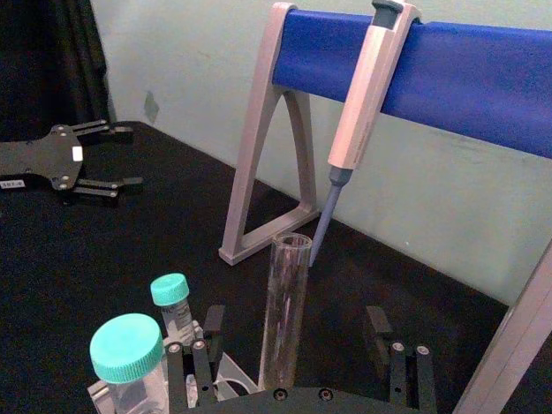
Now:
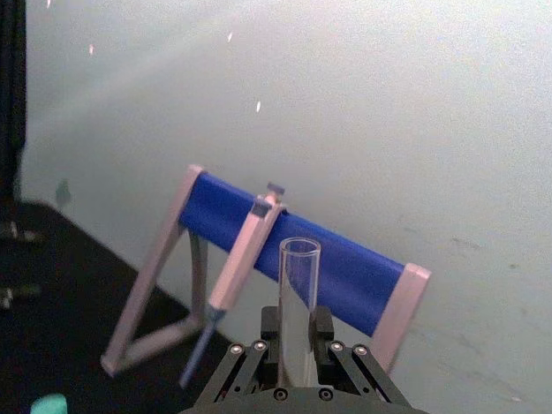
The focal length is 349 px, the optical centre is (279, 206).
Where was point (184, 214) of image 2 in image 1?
[277, 66]
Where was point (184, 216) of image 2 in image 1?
[278, 70]
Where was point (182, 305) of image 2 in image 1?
[289, 196]
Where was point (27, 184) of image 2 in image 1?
[118, 106]
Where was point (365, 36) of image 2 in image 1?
out of view
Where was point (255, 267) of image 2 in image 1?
[383, 109]
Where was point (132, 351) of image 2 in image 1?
[247, 242]
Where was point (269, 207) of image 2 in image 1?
[399, 10]
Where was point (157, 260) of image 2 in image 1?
[256, 132]
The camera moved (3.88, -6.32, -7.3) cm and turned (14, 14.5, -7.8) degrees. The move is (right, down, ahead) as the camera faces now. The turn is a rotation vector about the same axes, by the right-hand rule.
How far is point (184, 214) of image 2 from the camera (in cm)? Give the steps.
Match in image 1: (277, 66)
Lens distortion: small
Corrected for the turn = (277, 66) rotated by (-14, -14.5, 7.8) degrees = (203, 151)
Shift in y = 151 − 214 = -63 px
Pixels from centre = 151 − 206 = -55 px
Depth = (focal length × move down − pixels from centre × move ahead) / shift = (349 × (-6.32) − (-55) × (-7.3)) / (-63) = (-2205.68 − 401.5) / (-63) = -2607.18 / (-63) = 41.4 cm
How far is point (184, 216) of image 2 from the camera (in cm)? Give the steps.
Match in image 1: (278, 70)
Lens distortion: small
Corrected for the turn = (278, 70) rotated by (-14, -14.5, 7.8) degrees = (203, 154)
Shift in y = 154 − 216 = -62 px
Pixels from centre = 154 − 206 = -52 px
Depth = (focal length × move down − pixels from centre × move ahead) / shift = (349 × (-6.32) − (-52) × (-7.3)) / (-62) = (-2205.68 − 379.6) / (-62) = -2585.28 / (-62) = 41.7 cm
